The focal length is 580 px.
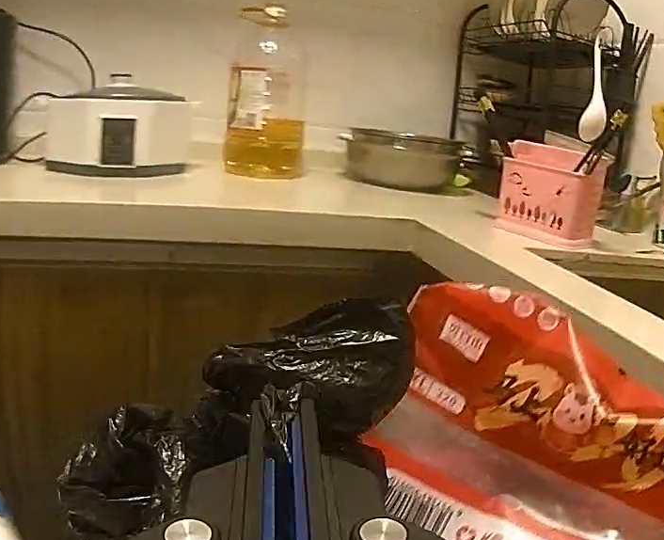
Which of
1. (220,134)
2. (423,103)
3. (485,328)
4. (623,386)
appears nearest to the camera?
(623,386)

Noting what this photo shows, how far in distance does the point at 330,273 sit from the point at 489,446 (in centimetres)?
66.1

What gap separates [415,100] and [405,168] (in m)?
0.310

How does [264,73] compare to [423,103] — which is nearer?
[264,73]

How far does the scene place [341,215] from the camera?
0.799m

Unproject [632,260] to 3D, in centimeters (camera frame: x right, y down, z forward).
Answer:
(46.3, -1.7, 80.9)

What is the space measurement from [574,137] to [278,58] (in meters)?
0.599

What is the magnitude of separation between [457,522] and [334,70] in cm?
126.0

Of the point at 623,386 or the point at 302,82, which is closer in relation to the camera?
the point at 623,386

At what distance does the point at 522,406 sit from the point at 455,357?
0.029 m

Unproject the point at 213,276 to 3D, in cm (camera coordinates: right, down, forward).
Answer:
(-16.4, 0.8, 79.1)

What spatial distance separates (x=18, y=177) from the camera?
0.849 meters

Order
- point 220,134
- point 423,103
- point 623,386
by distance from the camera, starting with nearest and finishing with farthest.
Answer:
point 623,386 < point 220,134 < point 423,103

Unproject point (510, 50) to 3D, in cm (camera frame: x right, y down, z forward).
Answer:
(43.1, -52.0, 127.1)

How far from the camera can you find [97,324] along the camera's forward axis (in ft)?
2.493

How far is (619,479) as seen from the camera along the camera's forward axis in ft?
0.524

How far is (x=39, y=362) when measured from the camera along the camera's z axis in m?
0.749

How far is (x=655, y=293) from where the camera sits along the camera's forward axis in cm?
81.7

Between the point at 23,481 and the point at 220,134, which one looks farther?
the point at 220,134

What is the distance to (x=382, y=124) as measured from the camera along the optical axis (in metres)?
1.377

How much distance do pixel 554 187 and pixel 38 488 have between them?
36.14 inches

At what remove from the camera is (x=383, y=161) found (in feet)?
3.833

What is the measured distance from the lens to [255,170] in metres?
1.097
